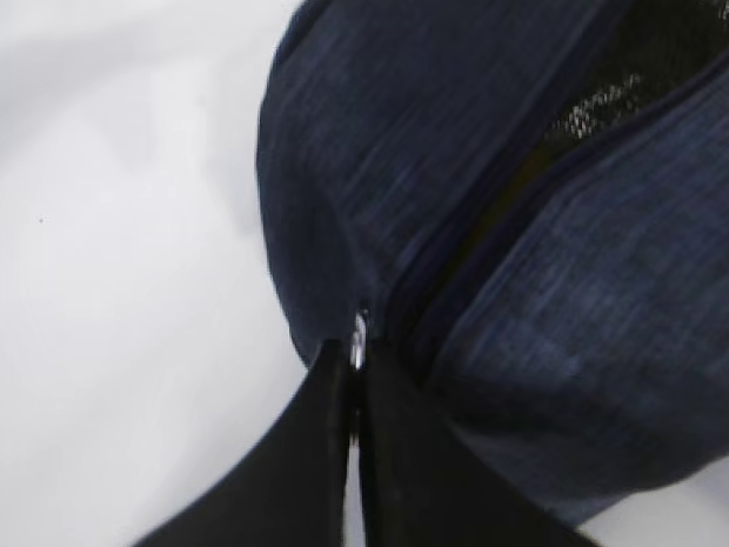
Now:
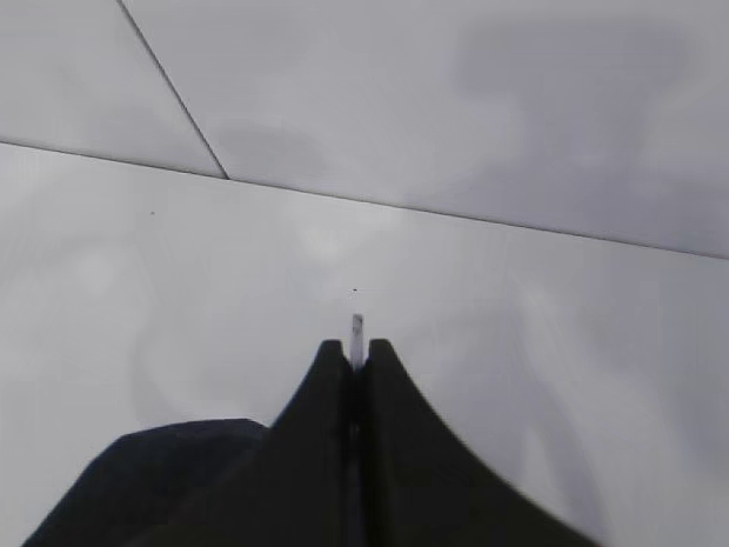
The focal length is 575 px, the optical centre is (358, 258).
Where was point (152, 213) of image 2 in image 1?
out of view
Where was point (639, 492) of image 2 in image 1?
out of view
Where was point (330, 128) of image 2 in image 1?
out of view
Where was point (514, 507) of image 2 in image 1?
on the gripper
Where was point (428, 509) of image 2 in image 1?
on the gripper
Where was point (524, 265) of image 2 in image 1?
out of view
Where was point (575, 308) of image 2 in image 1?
out of view
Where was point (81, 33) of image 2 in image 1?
out of view
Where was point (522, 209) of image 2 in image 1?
out of view
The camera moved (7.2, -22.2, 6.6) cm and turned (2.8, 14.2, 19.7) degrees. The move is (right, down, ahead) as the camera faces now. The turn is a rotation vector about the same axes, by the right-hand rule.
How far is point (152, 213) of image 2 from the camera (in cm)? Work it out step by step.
Same point in image 1: out of view, so can't triangulate
Estimated depth ≈ 43.7 cm
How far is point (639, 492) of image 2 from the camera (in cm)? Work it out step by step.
Same point in image 1: out of view, so can't triangulate
Estimated depth ≈ 27.3 cm
